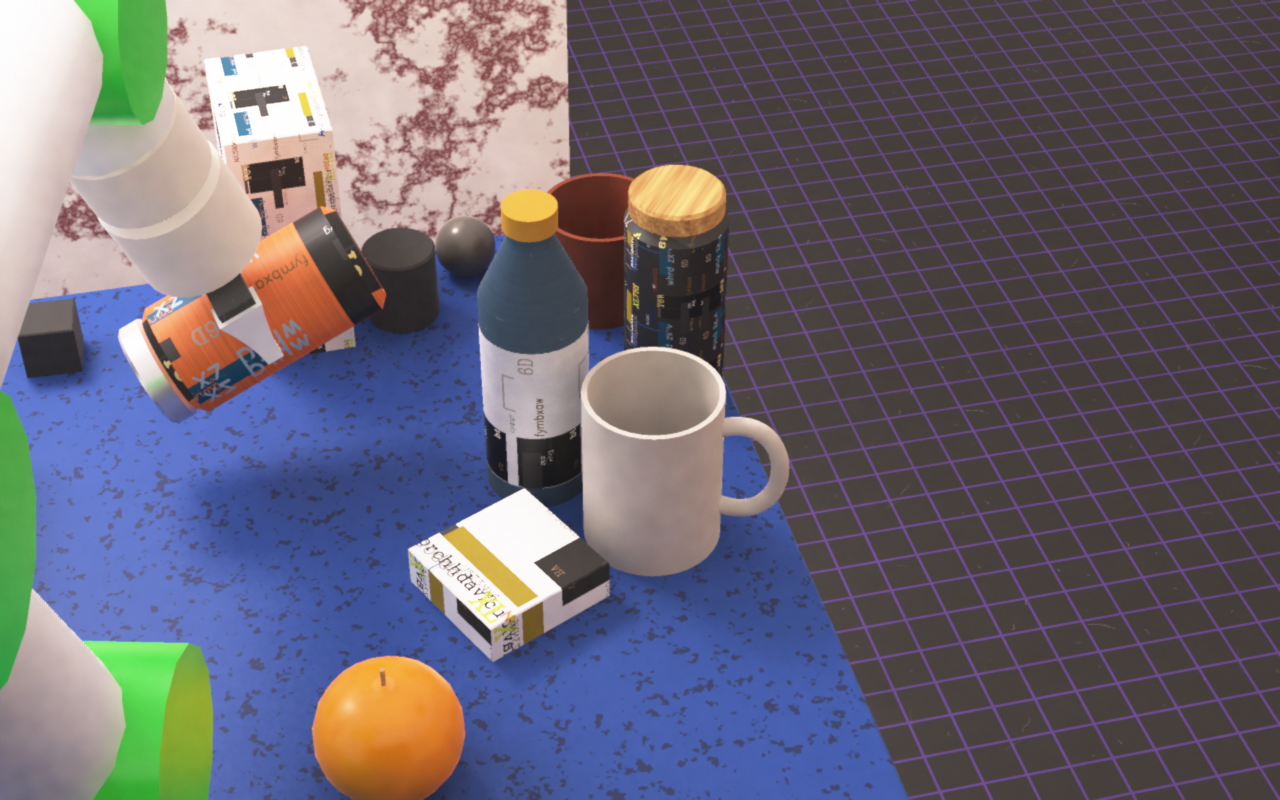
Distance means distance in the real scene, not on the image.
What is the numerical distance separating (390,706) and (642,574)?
0.677 ft

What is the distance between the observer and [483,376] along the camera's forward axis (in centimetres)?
112.4

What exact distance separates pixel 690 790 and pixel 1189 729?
3.179 feet

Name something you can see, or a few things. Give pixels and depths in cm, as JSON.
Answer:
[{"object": "box", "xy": [509, 574], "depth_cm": 108.4}]

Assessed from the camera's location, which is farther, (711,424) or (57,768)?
(711,424)

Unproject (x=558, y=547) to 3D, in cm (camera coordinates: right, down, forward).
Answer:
(-4.4, 8.0, 110.0)

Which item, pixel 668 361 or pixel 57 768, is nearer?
pixel 57 768

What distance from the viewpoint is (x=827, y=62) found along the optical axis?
2.748 meters

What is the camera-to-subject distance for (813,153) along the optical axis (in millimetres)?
2575

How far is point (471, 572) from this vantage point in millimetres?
1085

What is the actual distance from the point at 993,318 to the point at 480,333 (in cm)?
130.3

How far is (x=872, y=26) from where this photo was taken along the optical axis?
2824 millimetres

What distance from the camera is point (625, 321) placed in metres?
1.213

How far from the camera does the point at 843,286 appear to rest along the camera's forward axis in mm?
2358

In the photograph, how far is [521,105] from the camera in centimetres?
169.7

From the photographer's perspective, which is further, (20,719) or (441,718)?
(441,718)

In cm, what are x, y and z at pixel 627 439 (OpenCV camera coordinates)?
(-0.7, 2.1, 105.9)

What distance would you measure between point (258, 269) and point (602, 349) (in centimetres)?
25.1
